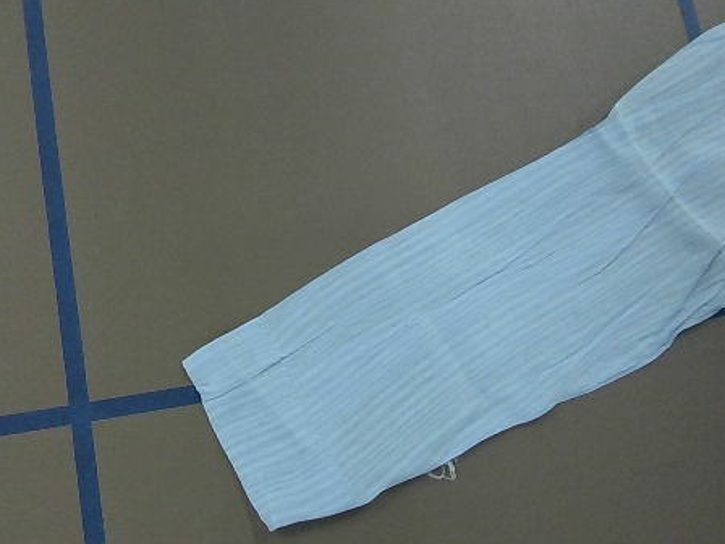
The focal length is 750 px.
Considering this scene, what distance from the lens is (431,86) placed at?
17.83 inches

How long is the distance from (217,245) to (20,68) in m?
0.15

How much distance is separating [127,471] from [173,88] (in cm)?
21.1

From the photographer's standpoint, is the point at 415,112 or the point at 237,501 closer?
the point at 237,501

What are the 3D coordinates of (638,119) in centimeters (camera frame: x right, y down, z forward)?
(16.6, -9.2, 47.1)

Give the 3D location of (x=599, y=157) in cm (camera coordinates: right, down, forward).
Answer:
(14.1, -6.8, 46.2)

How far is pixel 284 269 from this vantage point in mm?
411

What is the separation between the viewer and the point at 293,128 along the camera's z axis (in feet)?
1.41

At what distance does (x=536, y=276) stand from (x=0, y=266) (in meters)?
0.29

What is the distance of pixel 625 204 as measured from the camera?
460mm

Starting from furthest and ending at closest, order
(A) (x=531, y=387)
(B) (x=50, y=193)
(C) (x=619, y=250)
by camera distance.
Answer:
1. (C) (x=619, y=250)
2. (A) (x=531, y=387)
3. (B) (x=50, y=193)

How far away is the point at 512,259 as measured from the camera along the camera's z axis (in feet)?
1.44

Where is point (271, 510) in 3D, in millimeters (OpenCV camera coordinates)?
(-47, 122, 380)

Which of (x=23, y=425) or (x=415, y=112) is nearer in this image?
(x=23, y=425)

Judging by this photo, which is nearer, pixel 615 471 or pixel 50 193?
pixel 50 193

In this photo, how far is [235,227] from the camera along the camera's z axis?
0.41 m

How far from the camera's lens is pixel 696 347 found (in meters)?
0.45

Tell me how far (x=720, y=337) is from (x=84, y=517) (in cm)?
36.9

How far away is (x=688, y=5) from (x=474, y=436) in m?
0.31

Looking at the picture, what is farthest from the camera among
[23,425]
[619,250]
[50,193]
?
[619,250]

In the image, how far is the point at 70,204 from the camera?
1.298 ft

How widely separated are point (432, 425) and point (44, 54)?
0.29 meters

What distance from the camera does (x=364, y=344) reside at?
410mm
